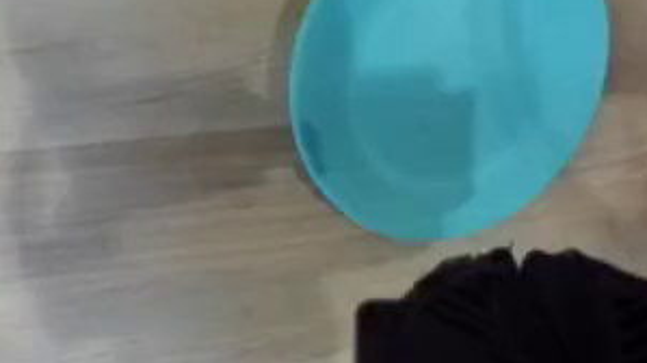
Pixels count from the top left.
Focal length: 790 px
What distance separates the spot at pixel 507,111 from the camera? Answer: approximately 27.4 centimeters
Along the viewing direction, how far away is the spot at pixel 180,240? Answer: approximately 25.6 centimeters
Depth to the spot at pixel 336,63, please. Answer: approximately 24.6 centimeters
Work out how far the spot at pixel 624,37 is from the camera's viewpoint. Answer: approximately 28.5 centimeters
quick q: the spot at pixel 219,251 under 60 centimeters from the cam? (yes/no) Answer: yes
